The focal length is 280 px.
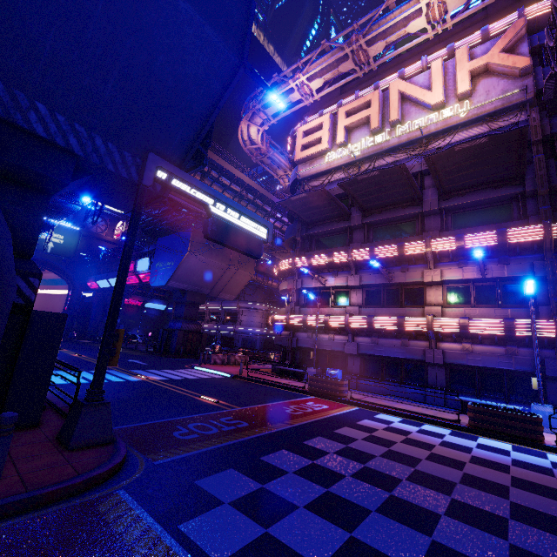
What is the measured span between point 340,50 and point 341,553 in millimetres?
27182

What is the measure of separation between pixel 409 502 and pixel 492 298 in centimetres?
1405

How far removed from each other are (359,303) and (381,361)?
13.6ft

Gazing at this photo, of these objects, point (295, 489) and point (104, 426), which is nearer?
point (295, 489)

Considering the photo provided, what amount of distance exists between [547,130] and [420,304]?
11242mm

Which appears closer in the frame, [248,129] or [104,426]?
[104,426]

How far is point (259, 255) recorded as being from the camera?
1077 centimetres

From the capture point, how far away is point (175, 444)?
6.94 meters

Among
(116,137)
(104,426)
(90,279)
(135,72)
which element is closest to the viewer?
(104,426)

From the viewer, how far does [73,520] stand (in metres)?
3.92

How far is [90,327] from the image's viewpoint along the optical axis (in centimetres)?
4741

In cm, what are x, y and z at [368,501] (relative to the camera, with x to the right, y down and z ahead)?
(168, 416, 520)

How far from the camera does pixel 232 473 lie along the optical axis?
573 cm

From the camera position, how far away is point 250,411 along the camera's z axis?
10852mm

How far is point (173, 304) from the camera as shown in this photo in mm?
60062

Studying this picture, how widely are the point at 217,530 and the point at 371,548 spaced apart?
7.27 ft

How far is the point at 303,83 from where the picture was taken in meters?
23.9

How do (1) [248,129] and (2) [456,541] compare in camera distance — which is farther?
(1) [248,129]

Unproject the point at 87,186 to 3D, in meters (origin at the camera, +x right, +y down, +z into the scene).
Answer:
(-6.77, -3.26, 9.88)

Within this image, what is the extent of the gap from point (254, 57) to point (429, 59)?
2717 inches

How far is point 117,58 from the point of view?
7121mm

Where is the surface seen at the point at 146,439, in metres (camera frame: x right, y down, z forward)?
(-3.35, 4.08, 7.08)

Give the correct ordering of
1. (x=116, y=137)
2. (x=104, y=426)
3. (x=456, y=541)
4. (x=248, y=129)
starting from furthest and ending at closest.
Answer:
1. (x=248, y=129)
2. (x=116, y=137)
3. (x=104, y=426)
4. (x=456, y=541)
